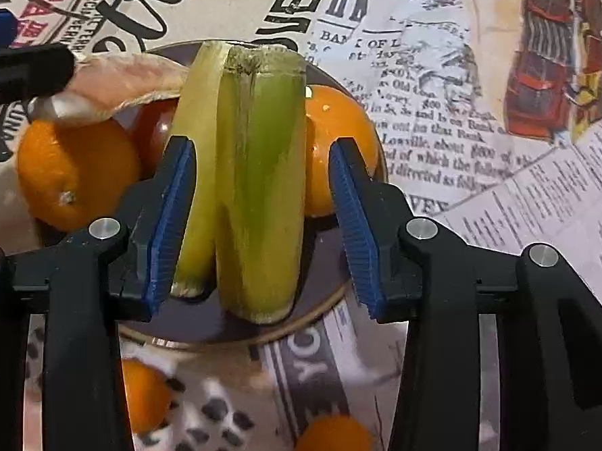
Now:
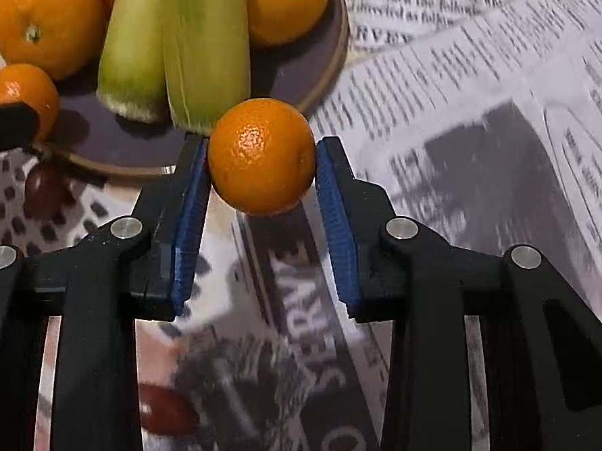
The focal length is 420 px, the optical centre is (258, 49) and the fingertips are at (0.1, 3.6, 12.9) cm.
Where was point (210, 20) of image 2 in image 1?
[272, 230]
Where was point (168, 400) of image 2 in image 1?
out of view
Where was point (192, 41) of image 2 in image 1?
[253, 249]
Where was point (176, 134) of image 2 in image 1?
[214, 302]
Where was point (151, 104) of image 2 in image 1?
[197, 283]
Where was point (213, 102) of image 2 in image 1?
[267, 301]
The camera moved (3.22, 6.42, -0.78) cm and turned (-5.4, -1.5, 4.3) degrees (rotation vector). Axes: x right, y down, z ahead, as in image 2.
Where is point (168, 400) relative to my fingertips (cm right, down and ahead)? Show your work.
Match in image 1: out of view, so can't triangulate
Depth by eye ≈ 11.4 cm
Right of the camera ≈ -3.4 cm
Down from the camera ≈ 13.3 cm
From the fingertips = (right, down, depth) - fingertips = (-3.4, 13.3, 11.4) - (0.1, 3.6, 12.9) = (-3.5, 9.7, -1.5) cm
Between the fingers? no
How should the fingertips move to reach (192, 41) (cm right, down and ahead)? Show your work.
Match in image 1: (253, 249)
Lens distortion: too large to triangulate
Depth by eye ≈ 15.9 cm
Right of the camera = (x - centre x) · depth / focal length = (192 - 258) · 15.9 / 420 = -2.5 cm
Down from the camera = (y - centre y) · depth / focal length = (41 - 49) · 15.9 / 420 = -0.3 cm
From the fingertips = (right, down, depth) - fingertips = (-2.5, -0.3, 15.9) - (0.1, 3.6, 12.9) = (-2.6, -3.9, 3.0) cm
Between the fingers? no
